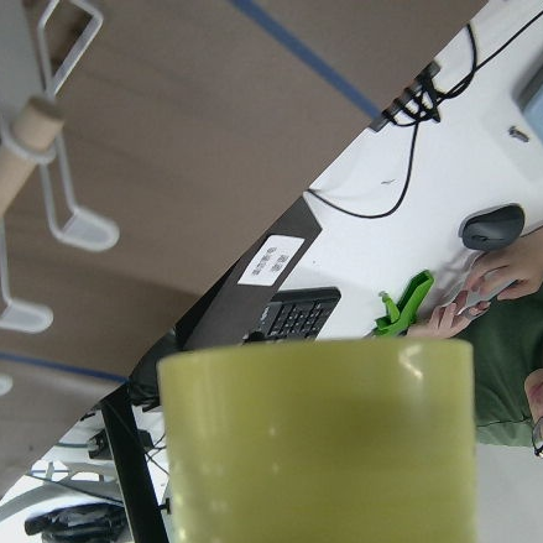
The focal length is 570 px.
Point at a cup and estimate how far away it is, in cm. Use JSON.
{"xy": [323, 457], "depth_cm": 11.0}
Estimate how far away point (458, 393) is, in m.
0.127
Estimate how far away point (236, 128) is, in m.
0.445
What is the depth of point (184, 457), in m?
0.125
